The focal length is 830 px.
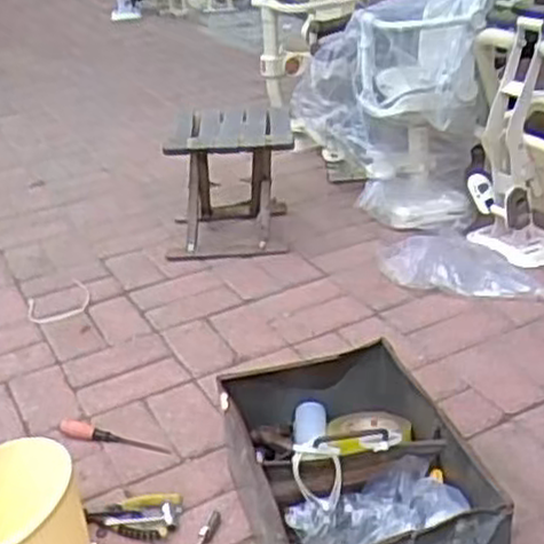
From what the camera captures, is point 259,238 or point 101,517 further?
point 259,238

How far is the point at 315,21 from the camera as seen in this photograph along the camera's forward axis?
2.238 metres

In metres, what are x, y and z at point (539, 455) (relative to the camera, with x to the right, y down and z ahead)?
(0.409, 0.279, 1.234)

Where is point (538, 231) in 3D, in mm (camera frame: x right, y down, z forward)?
(569, -86, 1741)

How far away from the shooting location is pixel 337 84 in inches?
75.56

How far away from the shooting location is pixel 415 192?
1.884m

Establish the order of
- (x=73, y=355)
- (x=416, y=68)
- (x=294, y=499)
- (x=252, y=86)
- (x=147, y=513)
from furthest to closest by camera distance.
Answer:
1. (x=252, y=86)
2. (x=416, y=68)
3. (x=73, y=355)
4. (x=147, y=513)
5. (x=294, y=499)

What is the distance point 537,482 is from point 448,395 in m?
0.229

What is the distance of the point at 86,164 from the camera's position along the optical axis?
7.875 ft

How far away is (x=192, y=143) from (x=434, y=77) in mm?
522

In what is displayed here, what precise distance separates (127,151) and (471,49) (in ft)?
3.677

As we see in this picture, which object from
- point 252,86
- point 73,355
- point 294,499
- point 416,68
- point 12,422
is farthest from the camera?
point 252,86

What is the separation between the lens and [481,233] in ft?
5.905

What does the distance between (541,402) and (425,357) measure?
220mm

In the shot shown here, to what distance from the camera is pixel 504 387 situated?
1378 mm

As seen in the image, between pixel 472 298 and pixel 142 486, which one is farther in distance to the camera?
pixel 472 298

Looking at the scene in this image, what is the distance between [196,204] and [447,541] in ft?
3.843

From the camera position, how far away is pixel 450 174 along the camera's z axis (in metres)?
1.887

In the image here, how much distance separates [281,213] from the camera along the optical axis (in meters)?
2.068

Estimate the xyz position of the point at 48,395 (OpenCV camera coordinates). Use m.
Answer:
(-0.388, 0.216, 1.460)

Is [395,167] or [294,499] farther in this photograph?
[395,167]

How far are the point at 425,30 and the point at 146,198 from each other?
857 millimetres

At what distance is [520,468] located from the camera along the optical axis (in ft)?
3.987
